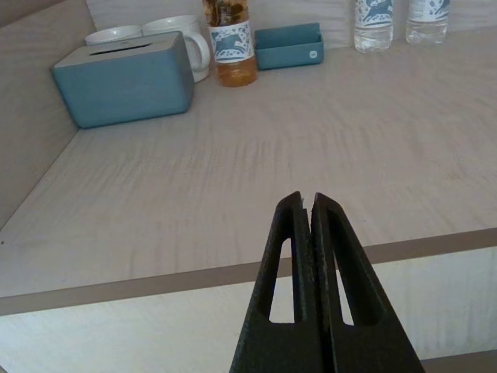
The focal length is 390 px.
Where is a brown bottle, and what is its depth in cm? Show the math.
Pixel: (235, 21)
Edge pixels: (212, 44), (251, 38)
Span in the image = √((251 - 212)² + (44 - 38)²) = 39 px
Actual span ≈ 5.8 cm
Distance from the camera = focal length × actual span / span in the image = 390 × 5.8 / 39 = 58.0 cm
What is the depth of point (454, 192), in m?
0.330
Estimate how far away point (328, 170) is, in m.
0.381
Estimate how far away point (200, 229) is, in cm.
33.4
